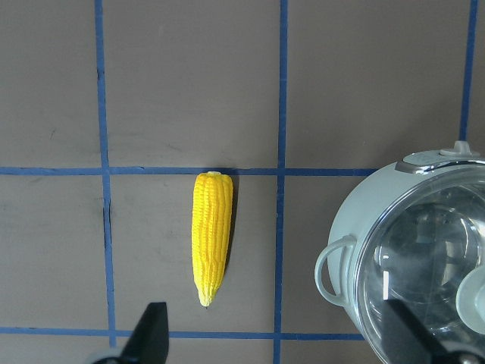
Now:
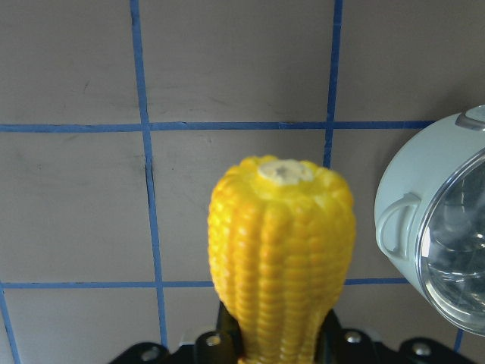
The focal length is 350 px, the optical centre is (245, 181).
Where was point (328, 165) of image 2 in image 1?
[281, 211]
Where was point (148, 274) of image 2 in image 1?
[101, 322]
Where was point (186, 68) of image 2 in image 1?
[145, 117]
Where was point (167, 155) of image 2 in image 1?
[125, 198]
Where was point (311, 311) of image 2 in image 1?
moved
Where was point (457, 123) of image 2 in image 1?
[396, 167]
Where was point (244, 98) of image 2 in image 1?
[198, 145]
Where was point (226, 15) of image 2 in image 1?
[181, 71]
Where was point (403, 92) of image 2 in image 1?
[350, 141]
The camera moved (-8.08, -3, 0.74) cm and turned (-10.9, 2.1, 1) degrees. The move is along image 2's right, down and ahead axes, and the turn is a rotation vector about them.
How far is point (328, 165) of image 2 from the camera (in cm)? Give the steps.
Match in image 1: (281, 211)
Lens distortion: small
Corrected for the turn = (281, 211) rotated by (10.9, -2.1, -1) degrees = (268, 144)
Parallax in x = 268 - 328 = -60 px
Pixels from centre = 268 - 245 = 23 px
Depth = (focal length × move right - pixels from centre × move ahead) / parallax = (350 × (-8.08) - 23 × 0.74) / (-60) = (-2828 - 17.02) / (-60) = -2845.02 / (-60) = 47.4 cm
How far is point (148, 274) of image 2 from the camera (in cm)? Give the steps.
Match in image 1: (101, 322)
Lens distortion: small
Corrected for the turn = (101, 322) rotated by (10.9, -2.1, -1) degrees = (96, 253)
Parallax in x = 96 - 148 = -52 px
Pixels from centre = 96 - 245 = -149 px
Depth = (focal length × move right - pixels from centre × move ahead) / parallax = (350 × (-8.08) - (-149) × 0.74) / (-52) = (-2828 - (-110.26)) / (-52) = -2717.74 / (-52) = 52.3 cm
